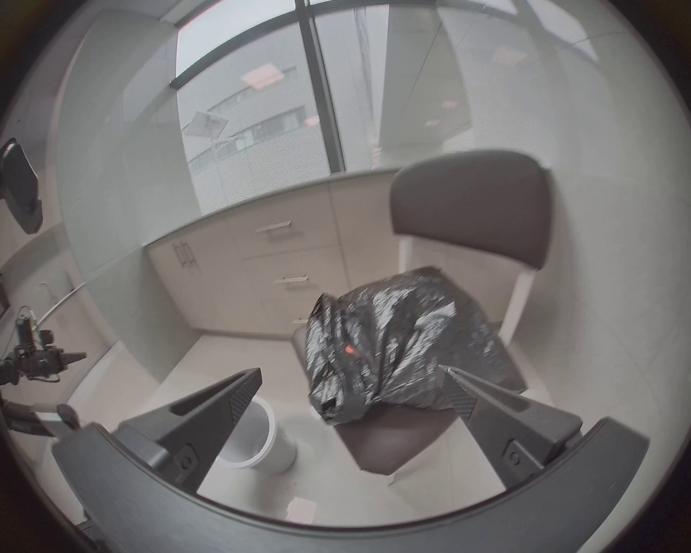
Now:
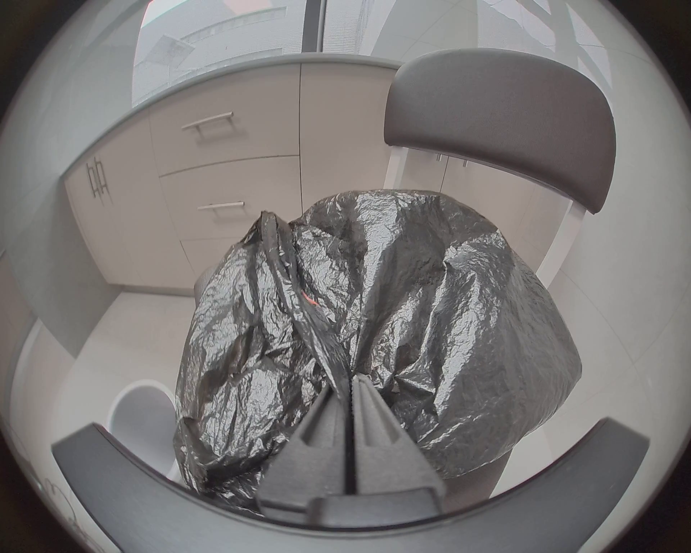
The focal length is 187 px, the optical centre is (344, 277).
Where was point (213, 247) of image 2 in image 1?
[286, 306]
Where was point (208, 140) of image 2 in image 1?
[276, 238]
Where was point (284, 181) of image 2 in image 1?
[332, 262]
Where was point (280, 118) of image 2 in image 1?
[322, 222]
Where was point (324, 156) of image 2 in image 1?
[357, 243]
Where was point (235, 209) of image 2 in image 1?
[302, 282]
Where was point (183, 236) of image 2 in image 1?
[262, 299]
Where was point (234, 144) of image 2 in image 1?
[295, 240]
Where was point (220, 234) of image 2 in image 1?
[290, 297]
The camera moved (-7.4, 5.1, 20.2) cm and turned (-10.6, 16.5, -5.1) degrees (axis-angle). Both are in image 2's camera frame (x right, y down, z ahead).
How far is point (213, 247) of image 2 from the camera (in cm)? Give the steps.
Match in image 1: (286, 306)
Lens distortion: too large to triangulate
Depth by eye ≈ 53.5 cm
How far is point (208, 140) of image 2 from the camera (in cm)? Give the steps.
Match in image 1: (276, 238)
Lens distortion: too large to triangulate
Depth by eye ≈ 33.6 cm
